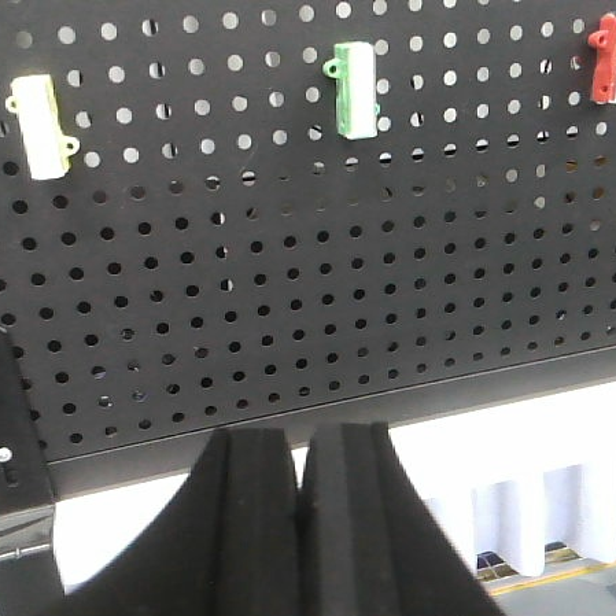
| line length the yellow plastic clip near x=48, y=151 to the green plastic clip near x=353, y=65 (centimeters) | 12.5 |
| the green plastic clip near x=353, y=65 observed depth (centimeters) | 27.6 |
